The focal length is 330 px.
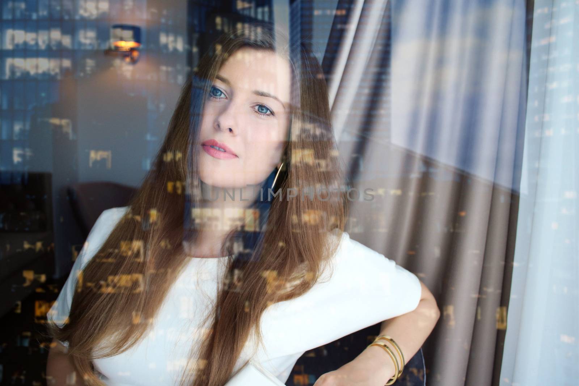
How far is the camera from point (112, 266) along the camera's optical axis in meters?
0.65

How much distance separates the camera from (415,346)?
1.91 ft

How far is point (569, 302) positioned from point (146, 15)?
5.64 ft

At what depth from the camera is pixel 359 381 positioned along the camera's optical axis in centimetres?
51

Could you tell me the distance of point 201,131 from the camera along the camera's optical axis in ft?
2.01

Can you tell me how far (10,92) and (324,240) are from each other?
1228mm

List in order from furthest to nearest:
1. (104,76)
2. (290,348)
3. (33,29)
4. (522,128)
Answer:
(104,76), (33,29), (522,128), (290,348)

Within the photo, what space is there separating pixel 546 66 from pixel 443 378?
2.26 ft

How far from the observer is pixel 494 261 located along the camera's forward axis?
2.33 feet

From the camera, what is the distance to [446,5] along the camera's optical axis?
2.47ft

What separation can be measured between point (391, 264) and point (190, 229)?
0.39 metres

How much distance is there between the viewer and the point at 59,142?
140 cm

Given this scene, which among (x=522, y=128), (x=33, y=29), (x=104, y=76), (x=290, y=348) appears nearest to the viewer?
(x=290, y=348)

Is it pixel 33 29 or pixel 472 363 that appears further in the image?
pixel 33 29

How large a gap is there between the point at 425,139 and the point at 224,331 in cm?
60

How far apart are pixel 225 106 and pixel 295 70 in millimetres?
149

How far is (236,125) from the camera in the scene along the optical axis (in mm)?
579

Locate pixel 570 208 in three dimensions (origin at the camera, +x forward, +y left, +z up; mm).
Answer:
(626, -534, -30)

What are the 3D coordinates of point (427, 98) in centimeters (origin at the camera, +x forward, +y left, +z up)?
(77, -32, 22)

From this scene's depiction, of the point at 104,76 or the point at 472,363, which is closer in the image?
the point at 472,363

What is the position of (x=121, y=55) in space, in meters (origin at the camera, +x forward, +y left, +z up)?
(1.64, 0.84, 0.68)

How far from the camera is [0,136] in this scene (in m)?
1.12

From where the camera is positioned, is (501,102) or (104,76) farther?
(104,76)
